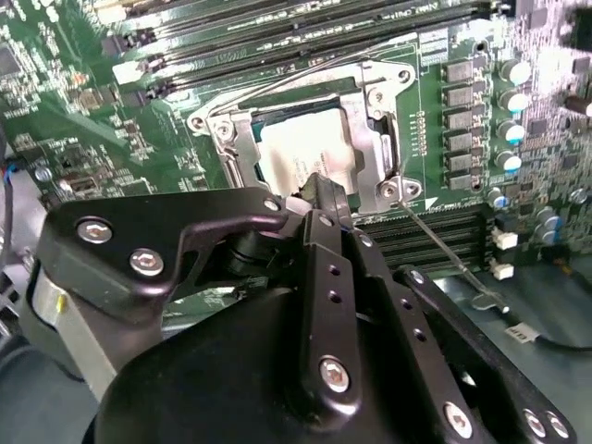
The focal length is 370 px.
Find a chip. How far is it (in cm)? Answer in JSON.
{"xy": [457, 71], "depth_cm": 14.9}
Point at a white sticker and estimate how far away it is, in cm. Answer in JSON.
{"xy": [521, 332], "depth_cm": 17.8}
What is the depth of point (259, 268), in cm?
11.0
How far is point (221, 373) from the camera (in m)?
0.061
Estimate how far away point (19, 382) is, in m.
0.226
